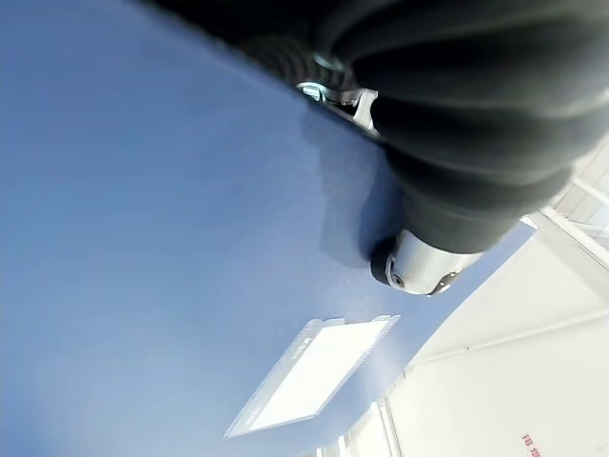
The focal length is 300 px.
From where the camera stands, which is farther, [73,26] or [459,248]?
[459,248]

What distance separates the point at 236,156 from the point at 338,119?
0.029 metres

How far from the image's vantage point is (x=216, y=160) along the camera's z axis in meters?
0.076

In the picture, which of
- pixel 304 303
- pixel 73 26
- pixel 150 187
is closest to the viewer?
pixel 73 26

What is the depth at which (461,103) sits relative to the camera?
5.9cm

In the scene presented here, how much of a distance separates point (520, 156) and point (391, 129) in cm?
2.8

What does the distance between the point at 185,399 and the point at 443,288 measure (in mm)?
120

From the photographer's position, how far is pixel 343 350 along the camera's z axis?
0.545ft

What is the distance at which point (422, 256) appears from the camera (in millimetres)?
99

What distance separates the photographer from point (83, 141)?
6.3 centimetres

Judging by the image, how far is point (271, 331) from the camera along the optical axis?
0.132 m

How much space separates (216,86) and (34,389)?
0.116m

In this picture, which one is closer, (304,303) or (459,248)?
(459,248)

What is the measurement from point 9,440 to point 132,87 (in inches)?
5.52

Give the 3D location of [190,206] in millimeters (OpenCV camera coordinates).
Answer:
(-33, -11, 81)

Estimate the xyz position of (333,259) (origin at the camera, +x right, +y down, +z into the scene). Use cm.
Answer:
(0.9, 0.6, 11.8)

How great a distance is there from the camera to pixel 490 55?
0.165ft

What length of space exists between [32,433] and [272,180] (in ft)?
0.437

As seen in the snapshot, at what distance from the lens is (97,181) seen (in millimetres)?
69

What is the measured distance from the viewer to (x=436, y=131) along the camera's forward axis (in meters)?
0.066

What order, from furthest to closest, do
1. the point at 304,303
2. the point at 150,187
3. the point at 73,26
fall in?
the point at 304,303
the point at 150,187
the point at 73,26

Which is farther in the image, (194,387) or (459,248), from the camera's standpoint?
(194,387)

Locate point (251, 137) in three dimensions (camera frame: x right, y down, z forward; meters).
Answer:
(-0.015, -0.027, 0.076)
